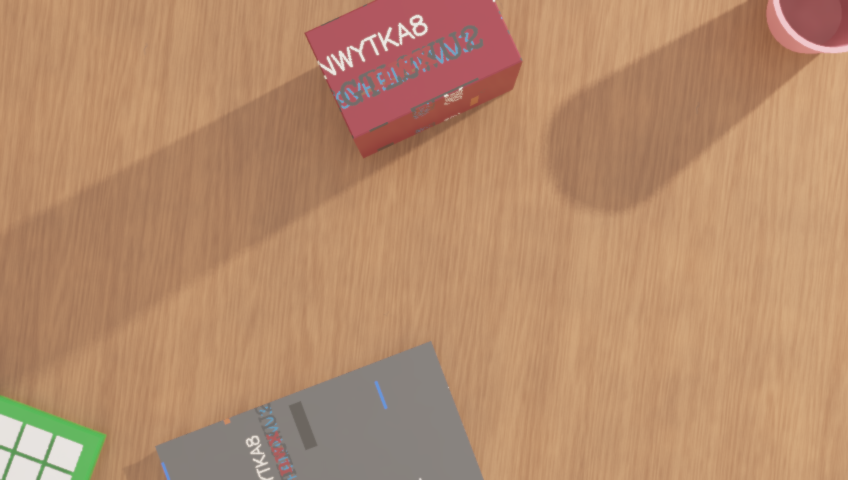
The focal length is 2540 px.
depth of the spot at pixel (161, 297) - 1.50 m
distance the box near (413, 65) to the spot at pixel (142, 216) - 0.25 m
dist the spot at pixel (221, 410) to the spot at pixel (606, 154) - 0.27 m
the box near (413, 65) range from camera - 1.33 m
